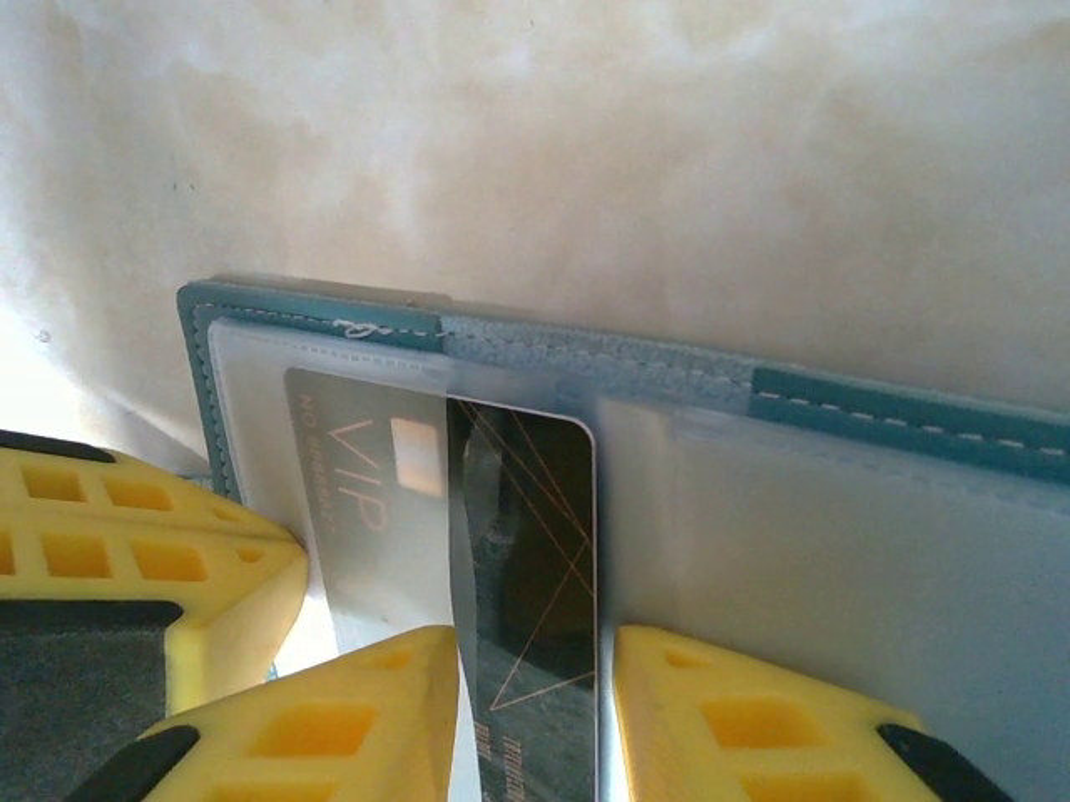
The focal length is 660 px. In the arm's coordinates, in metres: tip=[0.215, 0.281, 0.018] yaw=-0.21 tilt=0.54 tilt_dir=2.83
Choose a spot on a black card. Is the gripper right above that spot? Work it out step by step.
Black card: at (527, 552)
Spot straight below the gripper: (552, 641)
Offset right in the image ≈ -0.004 m
Offset up in the image ≈ 0.014 m
Image right, in the arm's axes = (cos(yaw), sin(yaw)) = (cos(-0.21), sin(-0.21)) = (0.978, -0.208)
Image up, in the arm's axes = (-sin(yaw), cos(yaw)) = (0.208, 0.978)
Move = offset right · image right + offset up · image up = -0.004 · (0.978, -0.208) + 0.014 · (0.208, 0.978) = (-0.001, 0.015) m
New position = tip + move = (0.215, 0.281) + (-0.001, 0.015) = (0.214, 0.296) m
Distance to move = √((-0.001)² + 0.015²) = 0.015 m
Lined up (within 0.02 m)? 0.015 < 0.02, so yes
